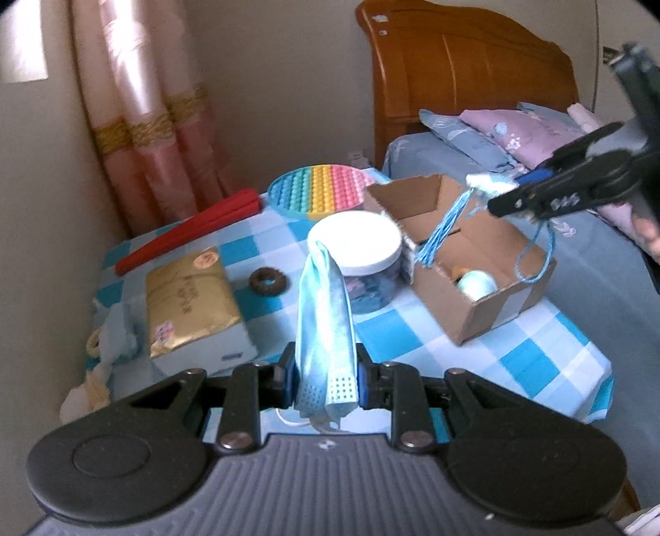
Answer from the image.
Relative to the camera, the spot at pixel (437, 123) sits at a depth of 1034 mm.
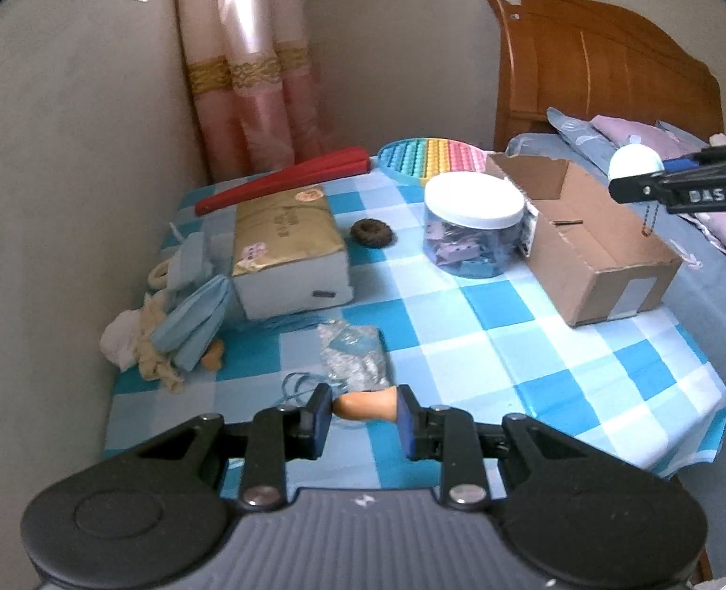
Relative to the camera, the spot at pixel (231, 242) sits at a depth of 406 mm.
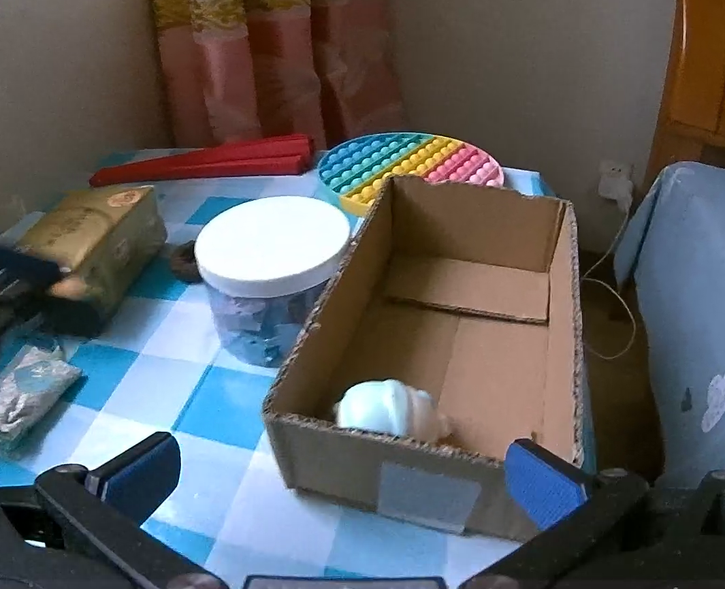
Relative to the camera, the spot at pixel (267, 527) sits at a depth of 230 mm.
